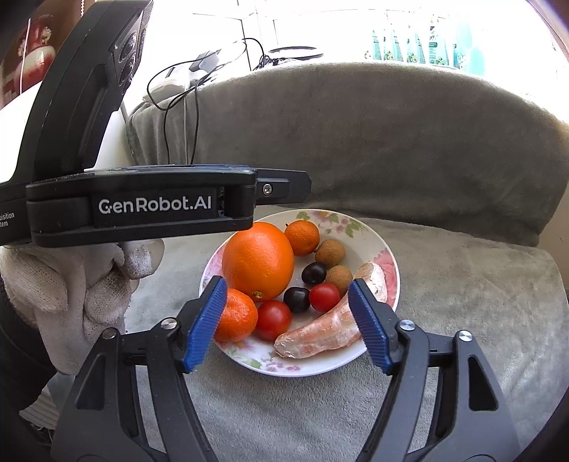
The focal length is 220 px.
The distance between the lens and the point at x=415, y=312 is 16 cm.
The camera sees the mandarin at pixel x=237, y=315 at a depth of 14 cm.
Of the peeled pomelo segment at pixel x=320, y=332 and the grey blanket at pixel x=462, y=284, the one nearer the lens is the peeled pomelo segment.
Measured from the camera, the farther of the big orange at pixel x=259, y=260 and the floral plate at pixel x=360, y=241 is the floral plate.
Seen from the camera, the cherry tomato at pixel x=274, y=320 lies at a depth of 16 cm.
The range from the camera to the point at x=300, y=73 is 21 cm.
